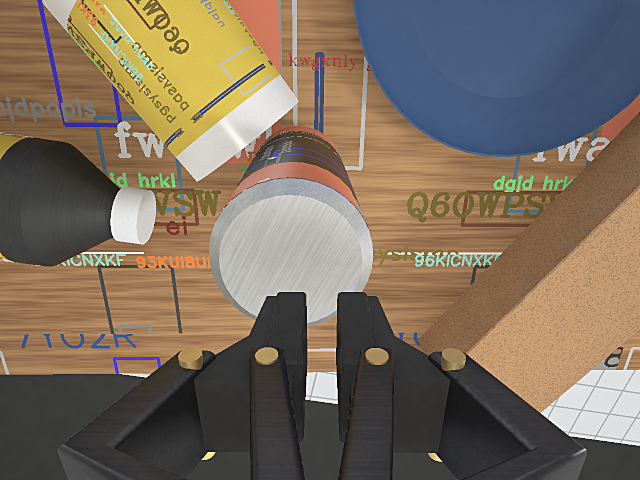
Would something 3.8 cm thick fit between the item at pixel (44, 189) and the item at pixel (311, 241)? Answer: Yes.
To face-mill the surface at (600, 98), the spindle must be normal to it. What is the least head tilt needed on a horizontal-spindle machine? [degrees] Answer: 68
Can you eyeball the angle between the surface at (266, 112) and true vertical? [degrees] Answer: 52
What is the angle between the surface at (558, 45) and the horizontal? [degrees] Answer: 0
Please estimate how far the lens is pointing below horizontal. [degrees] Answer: 68
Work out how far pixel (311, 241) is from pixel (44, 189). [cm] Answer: 14.7
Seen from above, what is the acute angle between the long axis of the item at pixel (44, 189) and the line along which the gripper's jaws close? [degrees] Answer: 9
